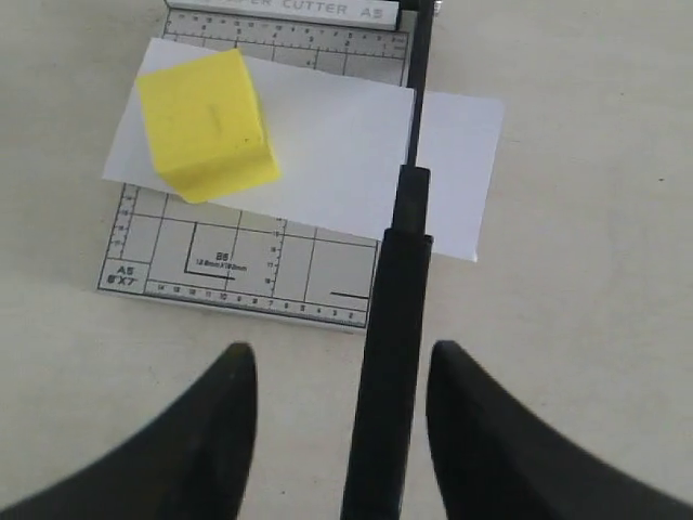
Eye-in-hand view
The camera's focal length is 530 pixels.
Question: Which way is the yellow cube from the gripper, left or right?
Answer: Left

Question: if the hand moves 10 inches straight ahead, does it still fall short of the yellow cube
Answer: Nope

